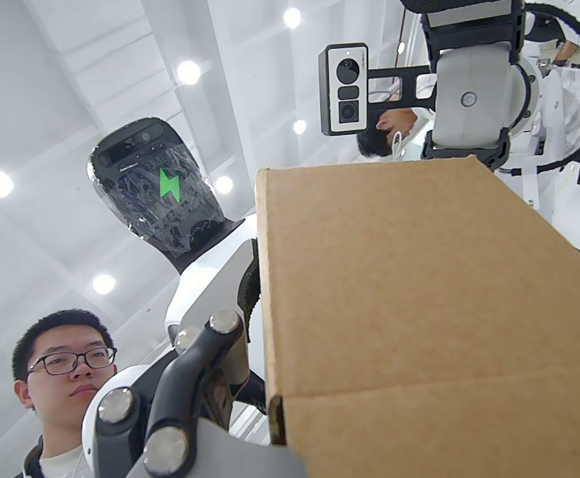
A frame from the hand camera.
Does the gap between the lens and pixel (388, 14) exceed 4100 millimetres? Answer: Yes
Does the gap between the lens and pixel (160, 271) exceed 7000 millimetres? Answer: No
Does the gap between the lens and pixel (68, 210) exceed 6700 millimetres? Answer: No
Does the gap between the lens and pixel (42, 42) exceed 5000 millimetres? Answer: No
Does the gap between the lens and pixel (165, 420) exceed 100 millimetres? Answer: No
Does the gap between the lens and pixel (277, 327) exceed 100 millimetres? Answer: No
